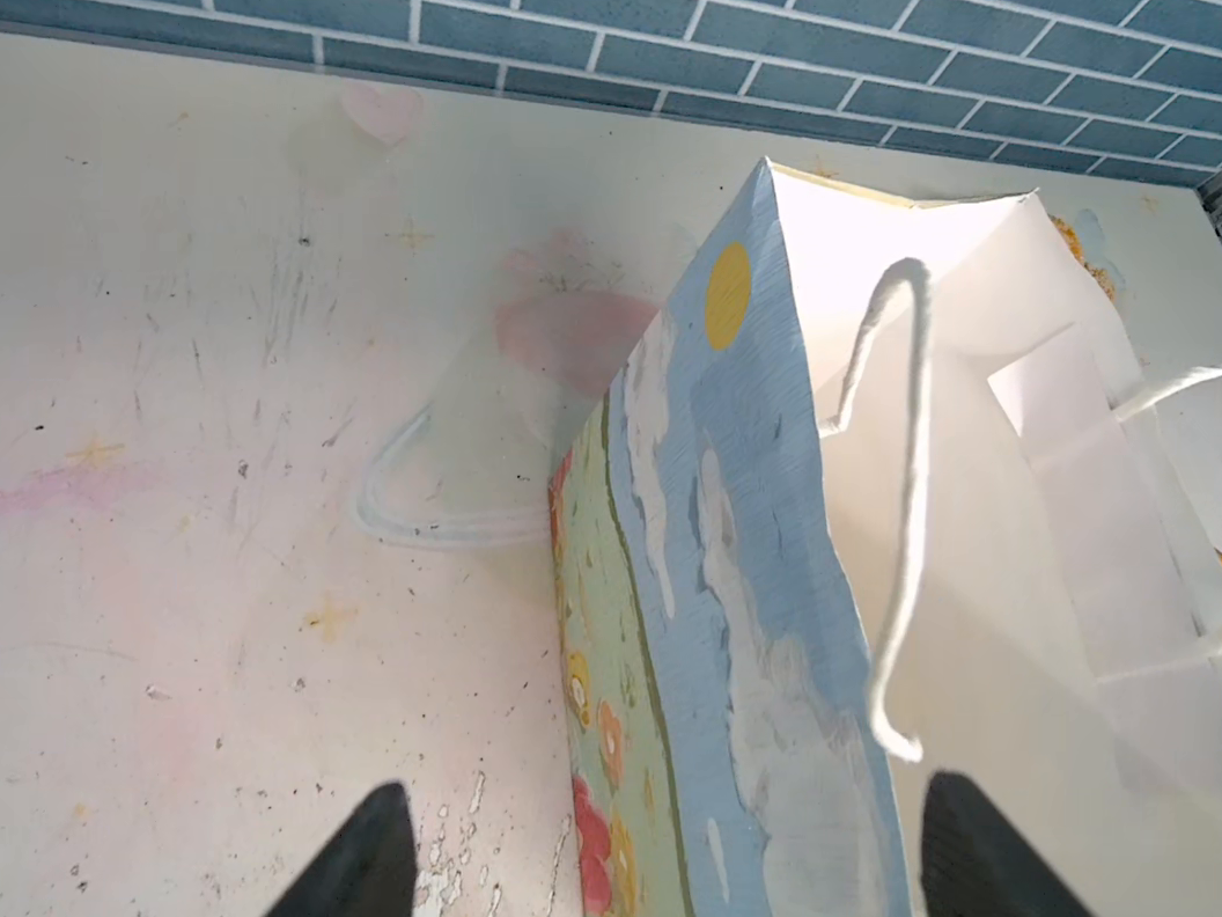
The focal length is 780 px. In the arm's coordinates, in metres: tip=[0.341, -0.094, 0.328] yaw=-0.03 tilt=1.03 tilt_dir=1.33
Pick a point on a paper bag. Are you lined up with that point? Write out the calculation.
Paper bag: pixel (722, 526)
Where the gripper would land if lowered straight down: (423, 837)
Offset right in the image ≈ 0.042 m
Offset up in the image ≈ 0.061 m
Image right, in the arm's axes = (cos(yaw), sin(yaw)) = (cos(-0.03), sin(-0.03)) = (1.000, -0.030)
Image up, in the arm's axes = (-sin(yaw), cos(yaw)) = (0.030, 1.000)
Move = offset right · image right + offset up · image up = 0.042 · (1.000, -0.030) + 0.061 · (0.030, 1.000) = (0.044, 0.060) m
New position = tip + move = (0.341, -0.094) + (0.044, 0.060) = (0.385, -0.034) m
Length of the move = √(0.044² + 0.060²) = 0.074 m
Lined up (within 0.02 m)? 0.074 ≥ 0.02, so no
